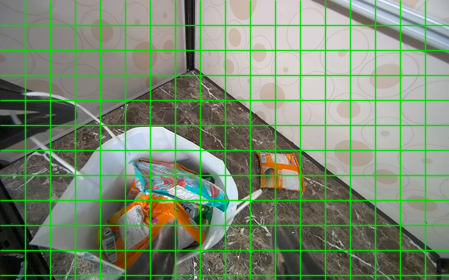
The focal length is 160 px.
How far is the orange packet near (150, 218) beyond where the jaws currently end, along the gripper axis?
I'd say 104 mm.
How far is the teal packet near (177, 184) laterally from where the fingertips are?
I'd say 68 mm left.
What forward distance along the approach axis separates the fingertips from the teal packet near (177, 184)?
121 mm ahead.
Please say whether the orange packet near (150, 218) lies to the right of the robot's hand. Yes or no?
no
